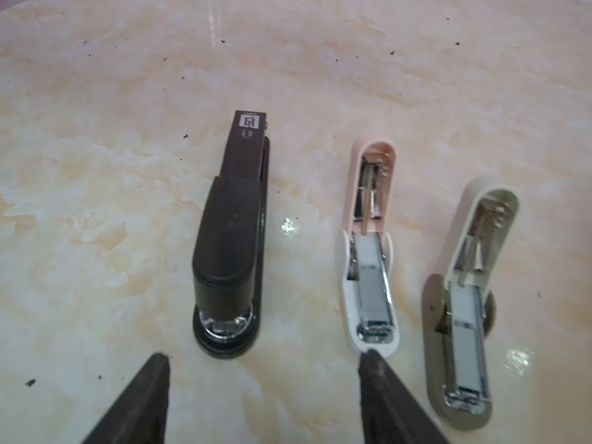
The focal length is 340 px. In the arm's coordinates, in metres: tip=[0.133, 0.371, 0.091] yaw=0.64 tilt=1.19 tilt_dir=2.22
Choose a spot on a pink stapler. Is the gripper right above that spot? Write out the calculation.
Pink stapler: at (369, 241)
Where the gripper would land: (260, 421)
Gap right in the picture ≈ 0.064 m
Gap up in the picture ≈ 0.079 m
Picture right, in the arm's axes = (cos(yaw), sin(yaw)) = (cos(0.64), sin(0.64)) = (0.802, 0.597)
Picture up, in the arm's axes = (-sin(yaw), cos(yaw)) = (-0.597, 0.802)
Move = gap right * picture right + gap up * picture up = 0.064 * (0.802, 0.597) + 0.079 * (-0.597, 0.802) = (0.004, 0.102) m
Target = tip + move = (0.133, 0.371) + (0.004, 0.102) = (0.137, 0.473) m
Length of the move = sqrt(0.004^2 + 0.102^2) = 0.102 m
Lined up (within 0.02 m)? 0.102 >= 0.02, so no
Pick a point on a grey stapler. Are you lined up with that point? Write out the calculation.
Grey stapler: at (465, 319)
Where the gripper would land: (260, 421)
Gap right in the picture ≈ 0.105 m
Gap up in the picture ≈ 0.038 m
Picture right, in the arm's axes = (cos(yaw), sin(yaw)) = (cos(0.64), sin(0.64)) = (0.802, 0.597)
Picture up, in the arm's axes = (-sin(yaw), cos(yaw)) = (-0.597, 0.802)
Move = gap right * picture right + gap up * picture up = 0.105 * (0.802, 0.597) + 0.038 * (-0.597, 0.802) = (0.062, 0.093) m
Target = tip + move = (0.133, 0.371) + (0.062, 0.093) = (0.195, 0.464) m
Length of the move = sqrt(0.062^2 + 0.093^2) = 0.112 m
Lined up (within 0.02 m)? 0.112 >= 0.02, so no
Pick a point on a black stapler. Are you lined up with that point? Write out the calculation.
Black stapler: at (231, 235)
Where the gripper would land: (260, 421)
Gap right in the picture ≈ -0.013 m
Gap up in the picture ≈ 0.057 m
Picture right, in the arm's axes = (cos(yaw), sin(yaw)) = (cos(0.64), sin(0.64)) = (0.802, 0.597)
Picture up, in the arm's axes = (-sin(yaw), cos(yaw)) = (-0.597, 0.802)
Move = gap right * picture right + gap up * picture up = -0.013 * (0.802, 0.597) + 0.057 * (-0.597, 0.802) = (-0.044, 0.038) m
Target = tip + move = (0.133, 0.371) + (-0.044, 0.038) = (0.089, 0.409) m
Length of the move = sqrt((-0.044)^2 + 0.038^2) = 0.058 m
Lined up (within 0.02 m)? 0.058 >= 0.02, so no
